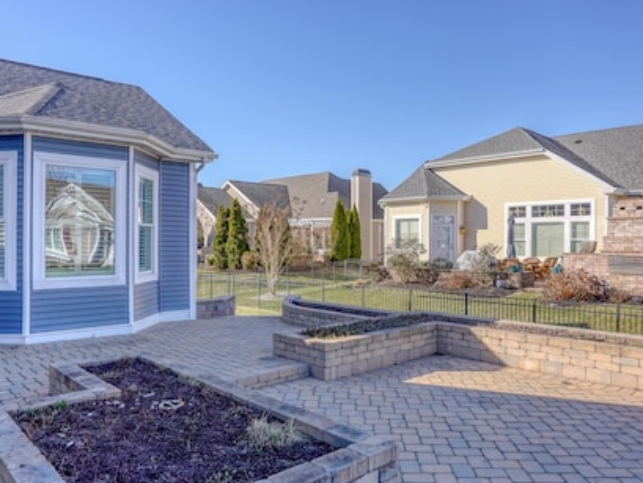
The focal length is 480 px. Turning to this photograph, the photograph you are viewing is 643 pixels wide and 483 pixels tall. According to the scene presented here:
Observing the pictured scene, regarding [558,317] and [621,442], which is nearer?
[621,442]

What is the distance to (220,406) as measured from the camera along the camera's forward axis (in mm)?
4101

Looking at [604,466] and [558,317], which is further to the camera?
[558,317]

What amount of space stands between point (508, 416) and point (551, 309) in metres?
6.16

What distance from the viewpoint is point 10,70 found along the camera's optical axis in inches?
410

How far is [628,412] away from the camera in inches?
205

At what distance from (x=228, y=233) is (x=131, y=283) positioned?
679 inches

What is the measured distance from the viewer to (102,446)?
10.9ft

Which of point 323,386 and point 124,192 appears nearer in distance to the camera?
point 323,386

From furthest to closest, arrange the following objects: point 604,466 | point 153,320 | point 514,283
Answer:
point 514,283
point 153,320
point 604,466

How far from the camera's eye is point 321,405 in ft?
17.5

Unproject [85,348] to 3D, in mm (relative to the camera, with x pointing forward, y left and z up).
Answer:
(7548, 3652, -1655)

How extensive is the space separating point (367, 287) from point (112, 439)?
37.4ft

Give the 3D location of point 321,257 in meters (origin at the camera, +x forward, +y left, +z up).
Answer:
(27.53, -0.01, -0.89)

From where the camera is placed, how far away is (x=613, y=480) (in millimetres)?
3668

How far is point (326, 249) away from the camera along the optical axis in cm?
2789

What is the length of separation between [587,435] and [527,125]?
19.4m

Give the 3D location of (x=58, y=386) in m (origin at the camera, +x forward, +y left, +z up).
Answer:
(5.12, 2.75, -1.52)

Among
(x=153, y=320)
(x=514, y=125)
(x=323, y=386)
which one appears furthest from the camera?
(x=514, y=125)

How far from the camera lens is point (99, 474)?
288 cm

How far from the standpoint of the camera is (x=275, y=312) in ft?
40.3

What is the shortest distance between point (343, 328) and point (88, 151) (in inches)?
201

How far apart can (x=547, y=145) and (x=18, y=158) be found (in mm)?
18062
